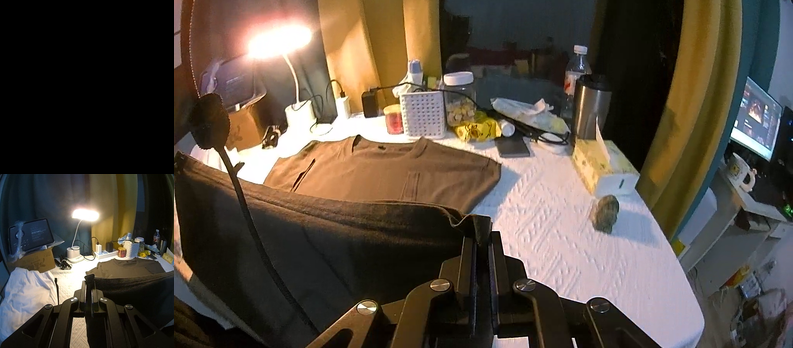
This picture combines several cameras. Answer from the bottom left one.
<question>For this image, is the camera closer to the spot at pixel (98, 281) or not, when compared with the lit desk lamp at pixel (84, 215)?
a. Yes b. No</question>
<answer>a</answer>
<question>Compute the depth of the dark brown T-shirt at pixel (124, 267) in camera coordinates.
a. 25.4 centimetres b. 43.1 centimetres</question>
<answer>b</answer>
<question>I want to know how far the cardboard box at pixel (36, 262) is from the camera.
a. 83.4 centimetres b. 35.4 centimetres c. 54.4 centimetres d. 128.0 centimetres</question>
<answer>b</answer>
<question>how far away is the spot at pixel (39, 302) from the camera in this shot
a. 22.4 centimetres b. 35.2 centimetres</question>
<answer>a</answer>
<question>In this image, which is closer: the white garment at pixel (26, 294) or the tablet at pixel (31, 236)?
a. the tablet b. the white garment</question>
<answer>b</answer>
<question>What's the depth to the white textured bedspread at pixel (68, 279)?
a. 37.0 centimetres b. 23.8 centimetres</question>
<answer>a</answer>
